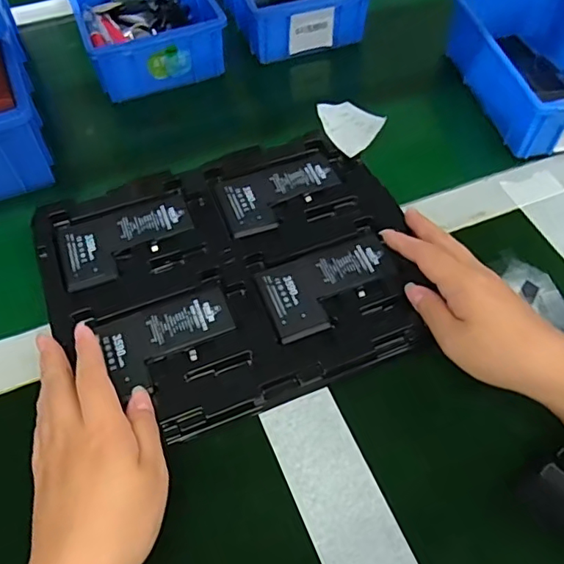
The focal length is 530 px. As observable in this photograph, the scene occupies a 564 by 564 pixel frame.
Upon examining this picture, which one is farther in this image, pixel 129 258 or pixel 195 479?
pixel 129 258

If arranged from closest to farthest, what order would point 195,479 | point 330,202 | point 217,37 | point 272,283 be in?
point 195,479
point 272,283
point 330,202
point 217,37

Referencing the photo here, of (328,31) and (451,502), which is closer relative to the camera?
(451,502)

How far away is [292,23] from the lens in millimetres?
545

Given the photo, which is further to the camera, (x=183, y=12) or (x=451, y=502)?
(x=183, y=12)

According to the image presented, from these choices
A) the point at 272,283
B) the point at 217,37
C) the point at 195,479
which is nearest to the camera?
the point at 195,479

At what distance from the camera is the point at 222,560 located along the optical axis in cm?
30.4

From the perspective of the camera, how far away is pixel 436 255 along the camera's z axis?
0.356 m

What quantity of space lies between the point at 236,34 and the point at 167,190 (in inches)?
10.09

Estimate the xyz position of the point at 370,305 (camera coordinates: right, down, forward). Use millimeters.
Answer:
(63, 17, 379)

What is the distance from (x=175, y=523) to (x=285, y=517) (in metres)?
0.065

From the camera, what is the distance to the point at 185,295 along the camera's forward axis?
38.6 cm

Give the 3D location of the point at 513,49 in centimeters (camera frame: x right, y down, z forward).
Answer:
(24.6, -24.6, 56.3)

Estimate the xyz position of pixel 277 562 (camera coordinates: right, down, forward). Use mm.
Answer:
(-2, 162, 306)

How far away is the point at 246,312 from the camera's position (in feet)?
1.231

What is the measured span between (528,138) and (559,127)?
0.026 meters

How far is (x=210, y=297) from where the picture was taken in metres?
0.384

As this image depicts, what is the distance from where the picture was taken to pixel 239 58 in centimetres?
58.4

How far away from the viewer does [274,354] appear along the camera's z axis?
357 mm

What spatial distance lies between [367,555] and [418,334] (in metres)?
0.141

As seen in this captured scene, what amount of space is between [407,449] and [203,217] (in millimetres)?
231

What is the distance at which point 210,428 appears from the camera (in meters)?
0.332

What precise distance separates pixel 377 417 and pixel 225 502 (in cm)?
11.0
